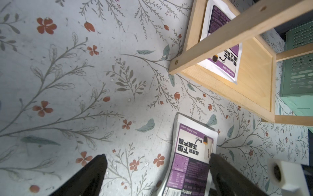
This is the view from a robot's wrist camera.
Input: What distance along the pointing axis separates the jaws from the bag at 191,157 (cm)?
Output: 5.7
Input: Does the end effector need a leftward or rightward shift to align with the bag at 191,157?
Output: right
